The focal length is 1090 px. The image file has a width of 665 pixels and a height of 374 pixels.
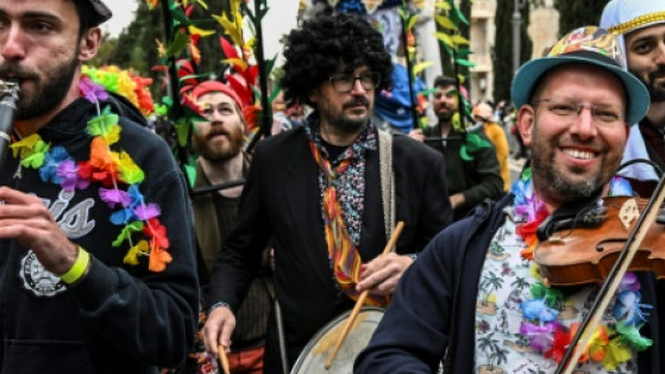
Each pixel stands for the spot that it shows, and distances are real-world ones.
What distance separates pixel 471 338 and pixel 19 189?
116cm

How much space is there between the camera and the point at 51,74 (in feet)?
8.75

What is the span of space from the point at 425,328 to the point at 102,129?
0.96 meters

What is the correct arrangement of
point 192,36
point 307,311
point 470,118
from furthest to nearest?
point 470,118 → point 192,36 → point 307,311

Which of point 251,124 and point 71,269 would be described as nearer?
point 71,269

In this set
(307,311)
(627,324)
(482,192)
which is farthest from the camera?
(482,192)

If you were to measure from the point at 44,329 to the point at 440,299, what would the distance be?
942 millimetres

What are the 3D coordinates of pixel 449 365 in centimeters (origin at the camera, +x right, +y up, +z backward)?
(28, -43, -261)

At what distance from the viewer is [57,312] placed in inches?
103

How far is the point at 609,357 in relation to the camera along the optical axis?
96.2 inches

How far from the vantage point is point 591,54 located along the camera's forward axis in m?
2.56

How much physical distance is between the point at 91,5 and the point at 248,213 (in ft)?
5.65

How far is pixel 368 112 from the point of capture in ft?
14.2

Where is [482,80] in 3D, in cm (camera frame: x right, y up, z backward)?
(989, 702, -7113)

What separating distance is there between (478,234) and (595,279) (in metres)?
0.34

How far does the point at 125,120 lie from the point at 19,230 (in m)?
0.66

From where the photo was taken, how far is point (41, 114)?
9.00 ft

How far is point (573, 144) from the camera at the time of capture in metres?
2.54

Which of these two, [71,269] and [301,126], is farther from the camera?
[301,126]

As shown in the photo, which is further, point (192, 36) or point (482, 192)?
point (482, 192)

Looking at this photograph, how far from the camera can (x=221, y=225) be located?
5141 millimetres

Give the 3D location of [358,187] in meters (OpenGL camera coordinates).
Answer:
(0.10, 0.00, -4.23)

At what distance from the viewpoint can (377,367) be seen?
2.54 metres
